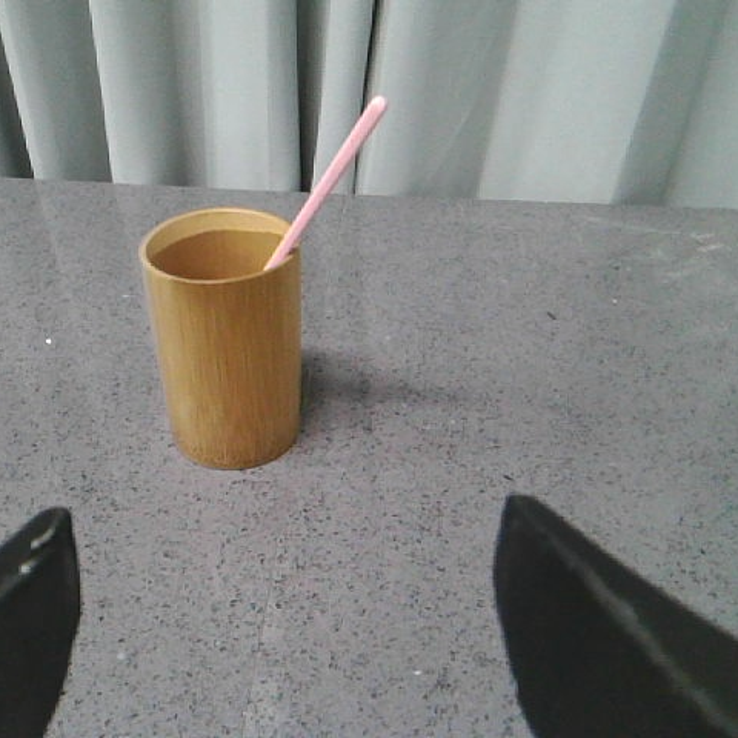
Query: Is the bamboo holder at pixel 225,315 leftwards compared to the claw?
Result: yes
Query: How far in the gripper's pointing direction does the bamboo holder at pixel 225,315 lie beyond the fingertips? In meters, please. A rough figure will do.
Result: About 0.25 meters.
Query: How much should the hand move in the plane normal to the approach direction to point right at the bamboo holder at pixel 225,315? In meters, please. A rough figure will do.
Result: Left 0.03 meters; down 0.04 meters.
